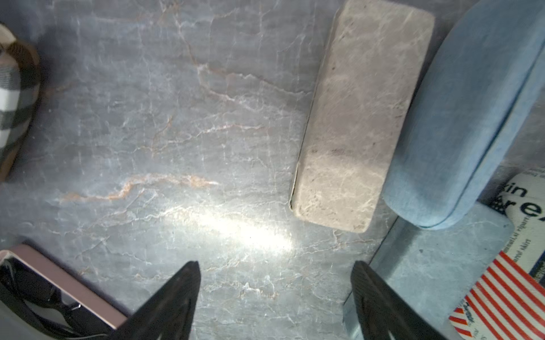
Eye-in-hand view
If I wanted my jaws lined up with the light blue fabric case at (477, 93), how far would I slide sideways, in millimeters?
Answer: Looks like 134 millimeters to the right.
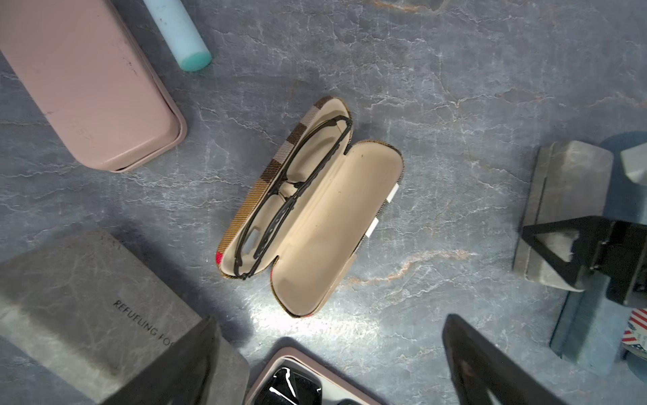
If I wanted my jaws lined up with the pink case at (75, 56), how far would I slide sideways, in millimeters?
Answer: Looks like 167 millimeters to the left.
